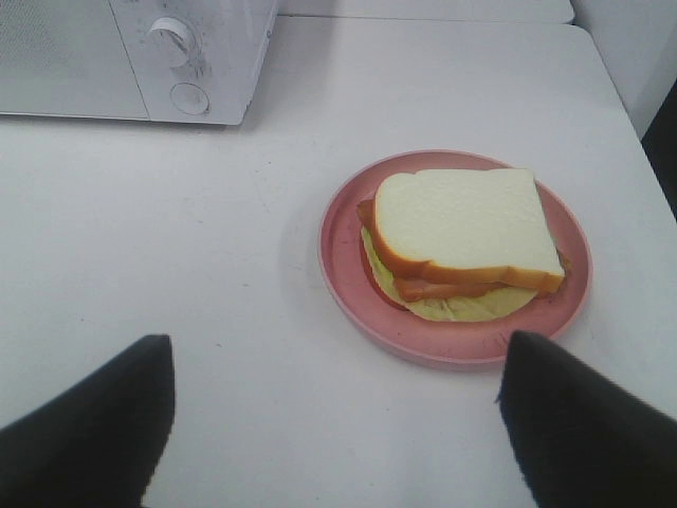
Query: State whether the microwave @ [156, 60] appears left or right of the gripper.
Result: Left, as far as I can tell.
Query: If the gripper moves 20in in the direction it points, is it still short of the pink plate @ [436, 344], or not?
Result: Nope
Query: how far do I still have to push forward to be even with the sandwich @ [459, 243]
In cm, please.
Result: 25.4cm more.
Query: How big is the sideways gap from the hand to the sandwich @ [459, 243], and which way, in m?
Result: Should be 0.094m right.
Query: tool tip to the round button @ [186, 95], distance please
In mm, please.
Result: That's about 437mm.
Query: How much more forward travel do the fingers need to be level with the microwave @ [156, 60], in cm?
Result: 39.9cm in the pointing direction.
